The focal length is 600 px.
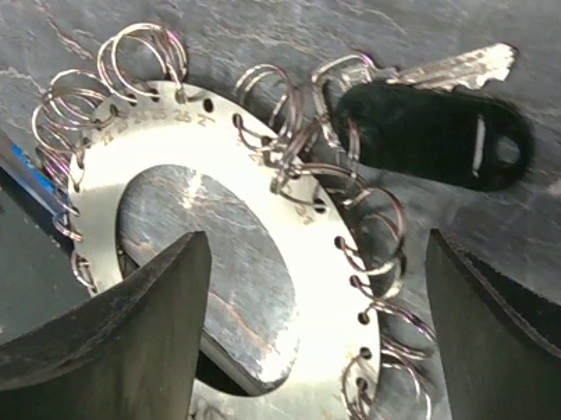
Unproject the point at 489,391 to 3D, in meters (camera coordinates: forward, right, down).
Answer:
(0.094, 0.033, 0.029)

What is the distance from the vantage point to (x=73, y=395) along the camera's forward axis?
0.071 m

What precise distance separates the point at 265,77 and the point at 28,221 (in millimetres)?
158

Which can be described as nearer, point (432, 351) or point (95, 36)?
point (432, 351)

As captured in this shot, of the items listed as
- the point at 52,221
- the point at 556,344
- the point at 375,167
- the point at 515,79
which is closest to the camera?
the point at 556,344

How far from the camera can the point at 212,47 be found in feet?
0.572

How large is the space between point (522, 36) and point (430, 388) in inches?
3.92

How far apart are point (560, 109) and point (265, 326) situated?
0.119 meters

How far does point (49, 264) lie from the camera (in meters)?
0.275

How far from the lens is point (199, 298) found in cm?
13.8

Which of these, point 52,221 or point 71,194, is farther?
point 52,221

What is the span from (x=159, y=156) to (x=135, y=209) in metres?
0.029

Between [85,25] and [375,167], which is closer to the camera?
[375,167]

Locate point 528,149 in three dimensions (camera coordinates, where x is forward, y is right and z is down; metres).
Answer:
(0.127, 0.055, -0.013)

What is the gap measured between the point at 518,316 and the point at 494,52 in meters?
0.061

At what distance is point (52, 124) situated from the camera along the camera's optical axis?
0.238 metres

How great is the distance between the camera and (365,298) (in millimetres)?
168

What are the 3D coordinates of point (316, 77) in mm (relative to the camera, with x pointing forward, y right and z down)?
(156, 10, -35)

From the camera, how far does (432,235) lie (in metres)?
0.144

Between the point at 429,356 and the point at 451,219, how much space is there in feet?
0.140

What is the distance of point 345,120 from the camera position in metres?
0.151

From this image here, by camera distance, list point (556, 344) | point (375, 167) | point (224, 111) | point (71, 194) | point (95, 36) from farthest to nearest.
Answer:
point (71, 194) → point (95, 36) → point (224, 111) → point (375, 167) → point (556, 344)

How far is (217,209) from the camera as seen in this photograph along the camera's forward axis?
0.197 m
